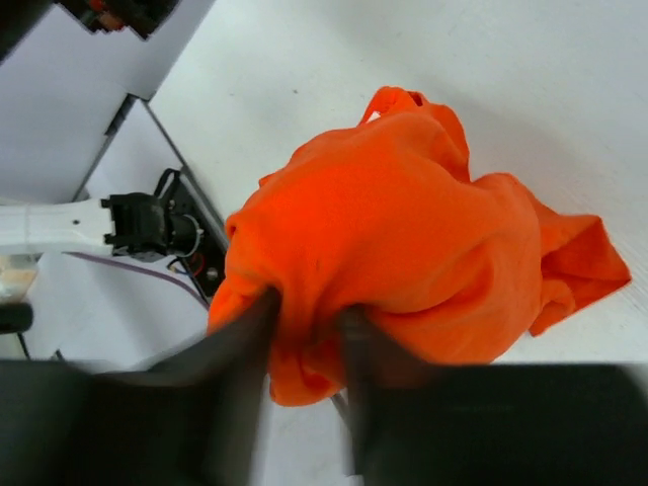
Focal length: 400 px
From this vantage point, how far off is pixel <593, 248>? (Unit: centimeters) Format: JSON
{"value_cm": 34.0}
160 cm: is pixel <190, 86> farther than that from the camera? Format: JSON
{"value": false}
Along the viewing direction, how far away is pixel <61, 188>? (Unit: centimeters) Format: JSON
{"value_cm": 79.0}
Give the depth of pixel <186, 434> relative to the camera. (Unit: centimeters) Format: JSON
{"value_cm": 5.7}
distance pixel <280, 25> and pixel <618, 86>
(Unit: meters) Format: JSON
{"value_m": 0.430}
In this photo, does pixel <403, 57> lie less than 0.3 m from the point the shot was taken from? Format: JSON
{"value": false}
